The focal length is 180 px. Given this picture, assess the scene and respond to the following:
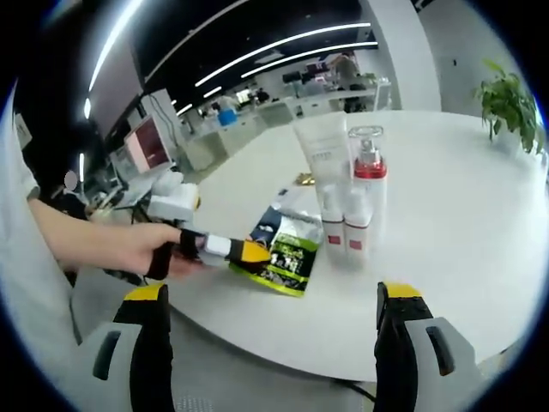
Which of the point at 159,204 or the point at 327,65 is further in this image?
the point at 327,65

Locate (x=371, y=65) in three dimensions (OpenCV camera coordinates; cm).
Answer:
(260.4, -371.1, 315.2)

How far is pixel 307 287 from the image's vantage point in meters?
0.223

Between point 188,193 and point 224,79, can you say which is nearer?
point 188,193

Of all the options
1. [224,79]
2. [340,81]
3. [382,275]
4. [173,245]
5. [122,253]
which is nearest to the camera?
[122,253]

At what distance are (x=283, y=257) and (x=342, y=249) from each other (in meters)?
0.098

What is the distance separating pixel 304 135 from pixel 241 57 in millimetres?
5027

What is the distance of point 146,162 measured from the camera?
699 mm

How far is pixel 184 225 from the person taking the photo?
0.219 meters

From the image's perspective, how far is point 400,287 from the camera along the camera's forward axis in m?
0.080

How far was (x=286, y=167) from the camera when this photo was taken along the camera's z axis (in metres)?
0.557

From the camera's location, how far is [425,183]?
27.9 cm

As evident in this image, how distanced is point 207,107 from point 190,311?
16.788 feet

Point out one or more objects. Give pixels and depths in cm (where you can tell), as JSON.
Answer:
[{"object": "red collar", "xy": [367, 176], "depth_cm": 16.9}, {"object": "white tube", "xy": [322, 153], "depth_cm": 19.3}, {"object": "potted plant", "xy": [508, 107]}]

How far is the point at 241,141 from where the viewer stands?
2.754 meters

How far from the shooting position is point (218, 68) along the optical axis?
3585mm

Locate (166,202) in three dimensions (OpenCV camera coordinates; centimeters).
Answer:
(-13.7, -0.6, 21.1)

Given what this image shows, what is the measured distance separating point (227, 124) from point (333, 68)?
10.154 feet
